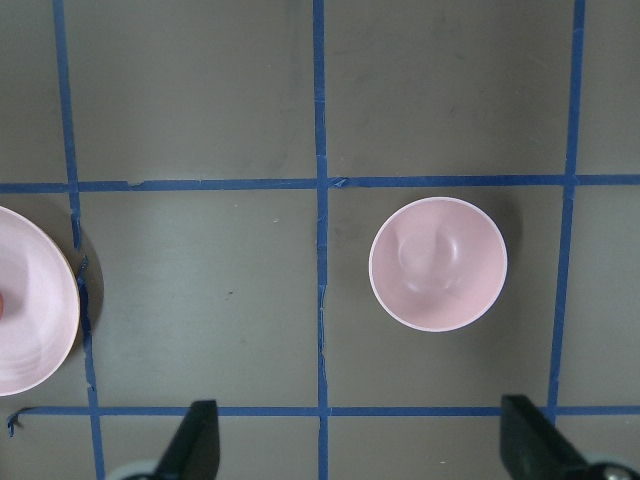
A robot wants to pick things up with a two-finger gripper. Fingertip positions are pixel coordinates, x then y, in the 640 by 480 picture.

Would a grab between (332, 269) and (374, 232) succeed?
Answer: No

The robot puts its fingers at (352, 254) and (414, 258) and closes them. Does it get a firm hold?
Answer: Yes

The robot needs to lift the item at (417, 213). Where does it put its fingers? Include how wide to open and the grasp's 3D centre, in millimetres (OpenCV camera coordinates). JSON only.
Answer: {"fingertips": [[375, 310], [415, 272]], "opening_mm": 52, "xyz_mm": [70, 47, 437]}

